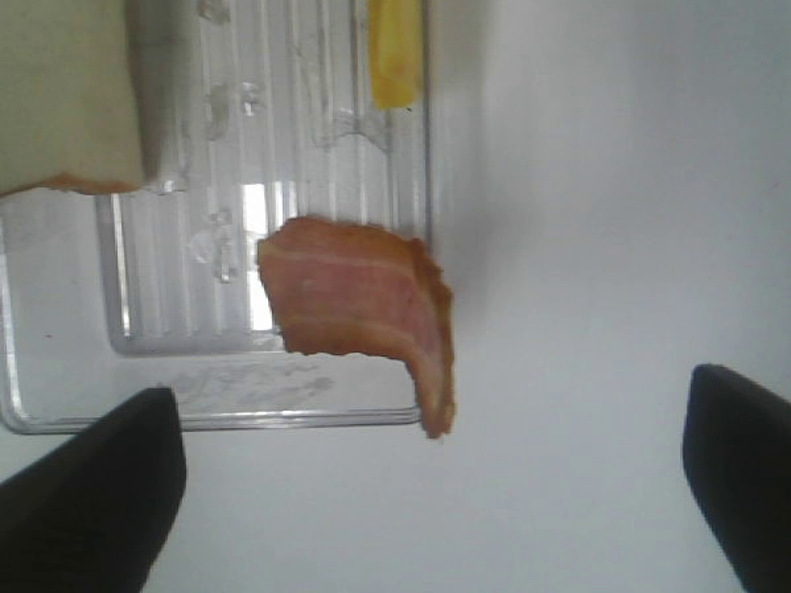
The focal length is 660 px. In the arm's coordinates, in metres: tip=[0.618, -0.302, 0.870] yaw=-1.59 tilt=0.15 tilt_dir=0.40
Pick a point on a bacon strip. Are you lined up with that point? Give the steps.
Bacon strip: pixel (350, 288)
Where the gripper would land: (433, 293)
Error right in the picture ≈ -0.030 m
Error up in the picture ≈ -0.010 m
Picture right, in the arm's axes = (cos(yaw), sin(yaw)) = (cos(-1.59), sin(-1.59)) = (-0.019, -1.000)
Picture up, in the arm's axes = (-sin(yaw), cos(yaw)) = (1.000, -0.019)
Move = error right × picture right + error up × picture up = -0.030 × (-0.019, -1.000) + (-0.010) × (1.000, -0.019) = (-0.009, 0.030) m
Goal = tip + move = (0.618, -0.302) + (-0.009, 0.030) = (0.609, -0.272) m
Length of the move = √((-0.009)² + 0.030²) = 0.031 m
Lined up (within 0.02 m)? 0.031 ≥ 0.02, so no
